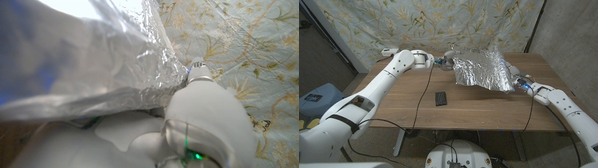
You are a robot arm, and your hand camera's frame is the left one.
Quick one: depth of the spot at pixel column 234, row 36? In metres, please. roughly 0.472 metres
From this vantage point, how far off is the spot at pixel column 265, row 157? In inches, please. roughly 15.0 inches
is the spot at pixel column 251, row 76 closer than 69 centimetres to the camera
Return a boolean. true
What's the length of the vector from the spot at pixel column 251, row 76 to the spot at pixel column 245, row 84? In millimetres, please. roughly 37 millimetres
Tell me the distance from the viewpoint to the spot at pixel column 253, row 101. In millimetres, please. roughly 424 millimetres
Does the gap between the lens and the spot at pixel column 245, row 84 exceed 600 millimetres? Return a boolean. false
